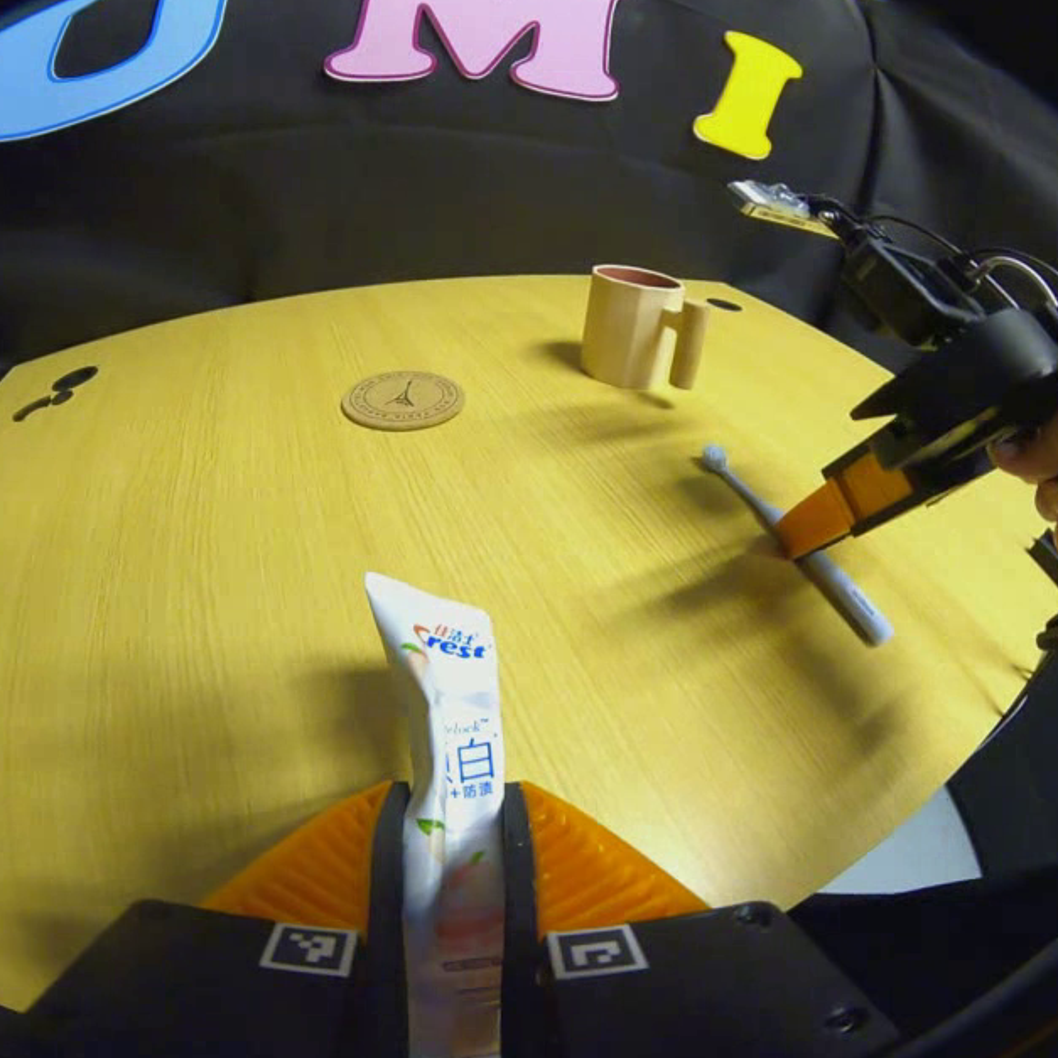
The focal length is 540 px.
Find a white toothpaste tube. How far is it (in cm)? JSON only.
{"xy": [436, 631], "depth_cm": 14.3}
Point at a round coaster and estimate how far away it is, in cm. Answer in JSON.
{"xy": [405, 400], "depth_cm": 37.9}
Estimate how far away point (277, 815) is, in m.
0.18
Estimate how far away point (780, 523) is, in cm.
29.3
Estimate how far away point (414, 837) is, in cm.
11.1
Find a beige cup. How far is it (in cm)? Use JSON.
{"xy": [638, 299], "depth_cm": 35.0}
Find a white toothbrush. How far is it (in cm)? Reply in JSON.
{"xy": [825, 572], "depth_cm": 26.8}
